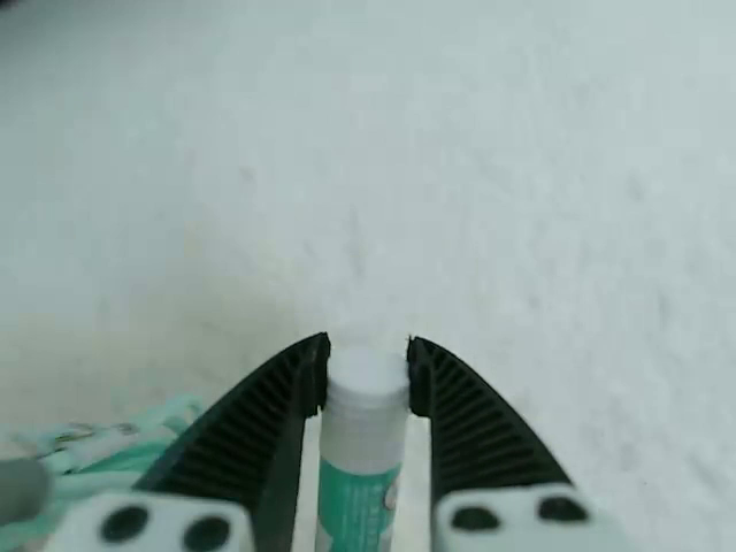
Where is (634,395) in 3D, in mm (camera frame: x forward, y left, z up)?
(228, -112, -52)

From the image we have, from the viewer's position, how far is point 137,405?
0.282 meters

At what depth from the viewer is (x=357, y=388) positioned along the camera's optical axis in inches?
5.05

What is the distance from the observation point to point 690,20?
245 mm

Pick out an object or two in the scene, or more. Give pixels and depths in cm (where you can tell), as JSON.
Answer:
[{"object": "pouch", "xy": [81, 461]}, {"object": "marker", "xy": [365, 461], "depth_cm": 13.1}]

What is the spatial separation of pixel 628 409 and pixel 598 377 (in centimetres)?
1.8

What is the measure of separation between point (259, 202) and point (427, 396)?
7.53 inches

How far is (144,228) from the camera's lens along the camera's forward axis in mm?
299

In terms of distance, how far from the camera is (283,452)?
3.97 inches

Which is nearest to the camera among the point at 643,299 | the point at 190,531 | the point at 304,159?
the point at 190,531

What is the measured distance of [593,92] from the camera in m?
0.251

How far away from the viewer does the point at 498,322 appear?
0.247 m

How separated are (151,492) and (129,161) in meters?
0.272

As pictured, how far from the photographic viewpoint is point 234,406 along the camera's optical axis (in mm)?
105

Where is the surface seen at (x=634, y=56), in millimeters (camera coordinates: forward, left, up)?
(249, -122, 105)

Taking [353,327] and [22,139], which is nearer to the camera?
[353,327]

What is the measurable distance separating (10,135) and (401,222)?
0.868 feet
